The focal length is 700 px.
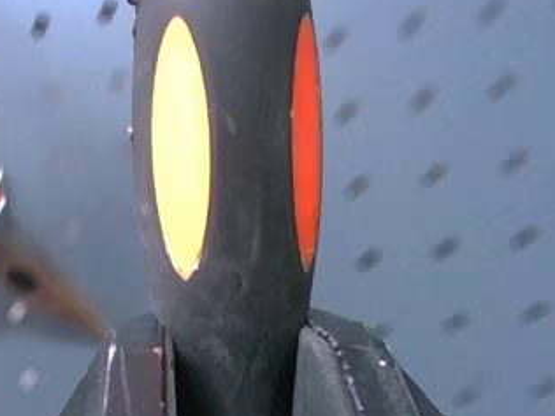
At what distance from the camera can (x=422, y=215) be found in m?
0.23

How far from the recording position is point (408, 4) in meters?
0.23

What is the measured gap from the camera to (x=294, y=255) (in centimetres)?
8.7

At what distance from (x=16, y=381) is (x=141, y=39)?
180mm

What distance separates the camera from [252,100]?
0.08 meters

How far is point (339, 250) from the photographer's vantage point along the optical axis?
9.04 inches

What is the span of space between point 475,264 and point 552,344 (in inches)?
1.39

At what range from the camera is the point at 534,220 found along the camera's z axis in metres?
0.23

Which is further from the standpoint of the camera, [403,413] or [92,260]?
[92,260]

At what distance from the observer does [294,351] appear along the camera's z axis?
0.09 metres

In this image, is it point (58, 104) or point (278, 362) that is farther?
point (58, 104)

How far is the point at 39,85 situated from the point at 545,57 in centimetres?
16.1

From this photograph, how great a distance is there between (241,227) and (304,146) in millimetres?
13

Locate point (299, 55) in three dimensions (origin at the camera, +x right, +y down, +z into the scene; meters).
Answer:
(0.002, -0.018, 0.086)

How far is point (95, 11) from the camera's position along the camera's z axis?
0.753ft

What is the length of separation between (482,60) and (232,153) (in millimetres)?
167

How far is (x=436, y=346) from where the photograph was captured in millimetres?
229

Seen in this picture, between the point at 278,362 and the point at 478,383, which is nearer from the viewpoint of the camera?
the point at 278,362

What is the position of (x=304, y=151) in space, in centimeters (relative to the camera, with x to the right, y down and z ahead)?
(0.3, -0.7, 8.8)

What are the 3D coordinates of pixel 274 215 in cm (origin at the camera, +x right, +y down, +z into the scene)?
(-0.1, 0.1, 8.5)

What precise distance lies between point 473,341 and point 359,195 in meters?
0.06
